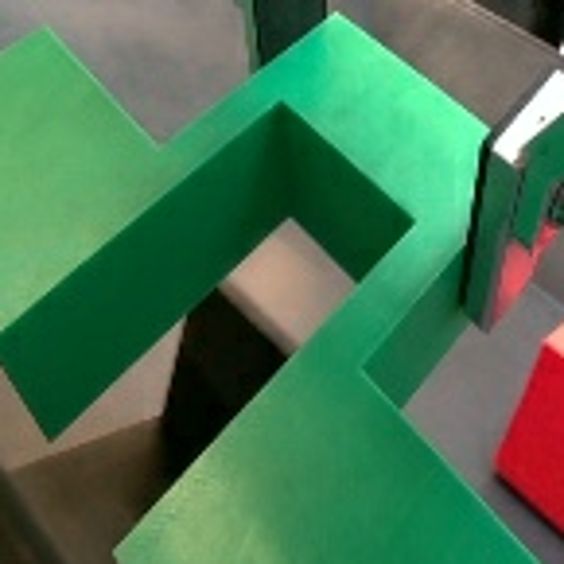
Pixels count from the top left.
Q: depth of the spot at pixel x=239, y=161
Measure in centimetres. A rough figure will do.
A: I'd say 14 cm.
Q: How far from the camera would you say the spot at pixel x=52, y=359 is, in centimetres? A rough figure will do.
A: 13 cm, roughly.
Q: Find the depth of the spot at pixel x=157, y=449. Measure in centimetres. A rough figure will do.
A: That's 19 cm.
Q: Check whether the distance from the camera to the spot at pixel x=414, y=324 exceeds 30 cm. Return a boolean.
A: False
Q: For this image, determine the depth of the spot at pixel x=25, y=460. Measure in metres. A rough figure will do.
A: I'd say 0.18 m.
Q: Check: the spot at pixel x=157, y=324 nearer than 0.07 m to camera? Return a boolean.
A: False
